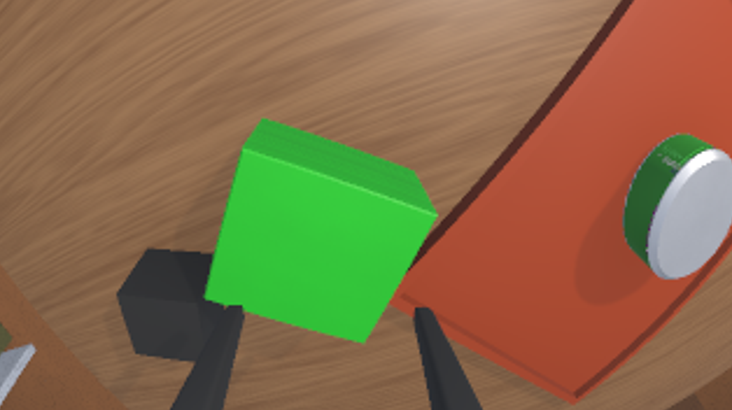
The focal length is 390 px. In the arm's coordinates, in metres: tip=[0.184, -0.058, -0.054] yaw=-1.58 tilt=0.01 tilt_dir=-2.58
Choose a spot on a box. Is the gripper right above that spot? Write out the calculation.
Box: at (315, 231)
Where the gripper would land: (328, 262)
Gap right in the picture: about -0.005 m
Gap up in the picture: about 0.013 m
Picture right, in the arm's axes = (cos(yaw), sin(yaw)) = (cos(-1.58), sin(-1.58)) = (-0.009, -1.000)
Picture up, in the arm's axes = (-sin(yaw), cos(yaw)) = (1.000, -0.009)
Move = gap right * picture right + gap up * picture up = -0.005 * (-0.009, -1.000) + 0.013 * (1.000, -0.009) = (0.013, 0.005) m
Target = tip + move = (0.184, -0.058) + (0.013, 0.005) = (0.197, -0.053) m
Length of the move = sqrt(0.013^2 + 0.005^2) = 0.014 m
Lined up (within 0.02 m)? 0.014 < 0.02, so yes
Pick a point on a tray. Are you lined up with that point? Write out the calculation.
Tray: at (567, 203)
Where the gripper would land: (328, 262)
Gap right in the picture: about 0.131 m
Gap up in the picture: about 0.006 m
Picture right, in the arm's axes = (cos(yaw), sin(yaw)) = (cos(-1.58), sin(-1.58)) = (-0.009, -1.000)
Picture up, in the arm's axes = (-sin(yaw), cos(yaw)) = (1.000, -0.009)
Move = gap right * picture right + gap up * picture up = 0.131 * (-0.009, -1.000) + 0.006 * (1.000, -0.009) = (0.005, -0.131) m
Target = tip + move = (0.184, -0.058) + (0.005, -0.131) = (0.189, -0.189) m
Length of the move = sqrt(0.005^2 + (-0.131)^2) = 0.131 m
Lined up (within 0.02 m)? 0.131 >= 0.02, so no
